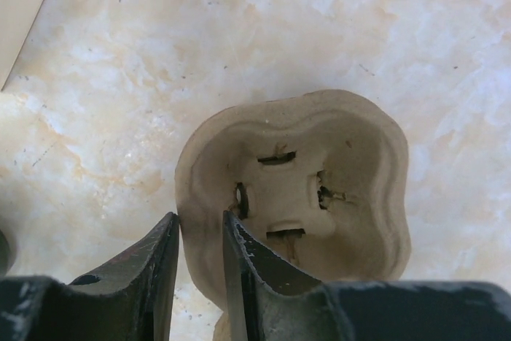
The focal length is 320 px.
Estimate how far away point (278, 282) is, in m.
0.07
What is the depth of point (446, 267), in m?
0.23
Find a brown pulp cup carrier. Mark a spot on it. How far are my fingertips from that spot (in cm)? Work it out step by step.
Where the fingertips would meet: pixel (200, 221), depth ≈ 14.9 cm
Brown pulp cup carrier: pixel (295, 162), depth ≈ 17.9 cm
Forward = object depth - fingertip depth = 17.9 - 14.9 = 3.0 cm
Right of the fingertips ≈ 5.3 cm
Down from the fingertips ≈ -2.9 cm
Total distance = sqrt(forward^2 + right^2 + down^2) = sqrt(3.0^2 + 5.3^2 + (-2.9)^2) = 6.7 cm
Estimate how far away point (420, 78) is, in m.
0.21
